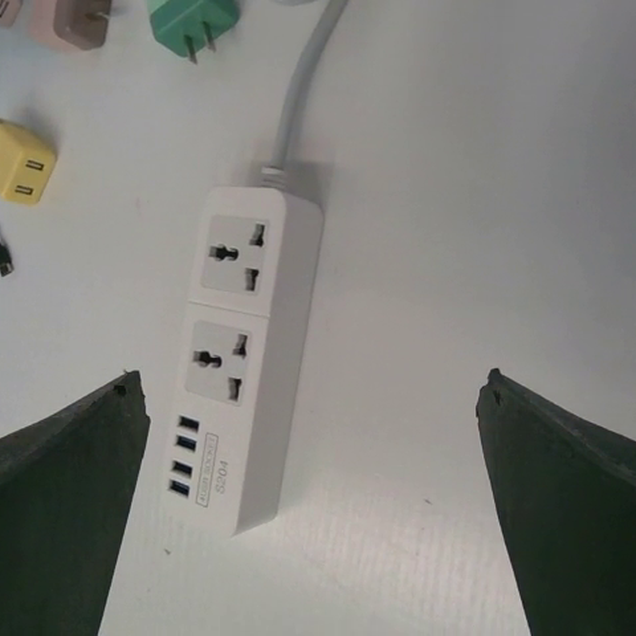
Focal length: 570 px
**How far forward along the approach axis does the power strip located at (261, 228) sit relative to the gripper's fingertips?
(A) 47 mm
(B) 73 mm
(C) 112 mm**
(C) 112 mm

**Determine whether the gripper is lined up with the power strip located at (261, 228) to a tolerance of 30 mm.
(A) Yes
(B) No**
(B) No

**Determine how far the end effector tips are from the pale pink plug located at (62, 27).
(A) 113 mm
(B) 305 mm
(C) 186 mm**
(B) 305 mm

